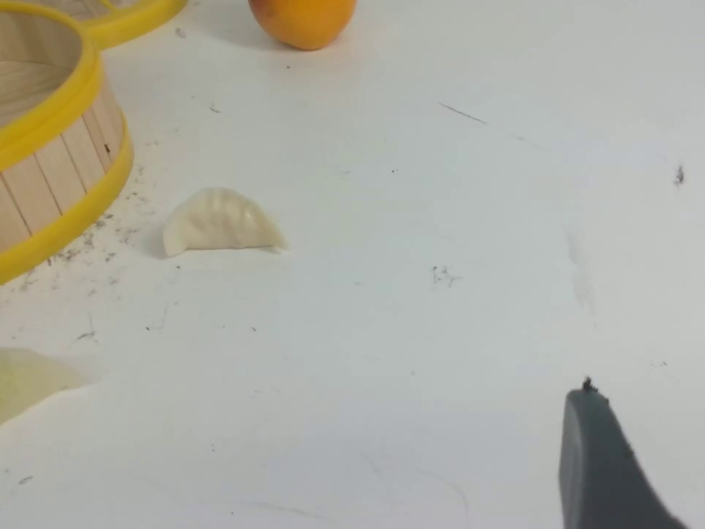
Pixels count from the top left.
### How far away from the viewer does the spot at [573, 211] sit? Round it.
0.34 meters

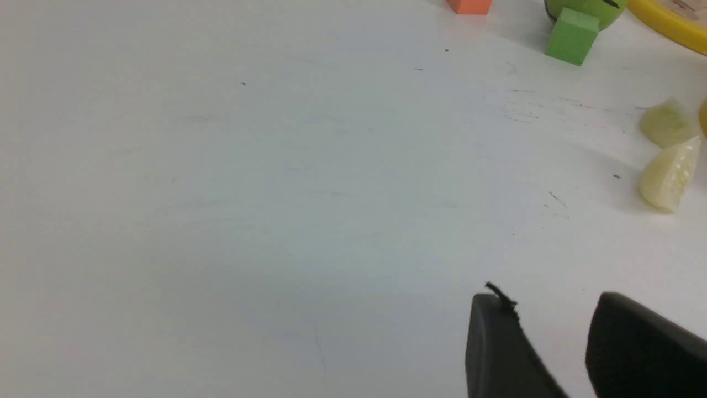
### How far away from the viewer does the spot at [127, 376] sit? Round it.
0.20 meters

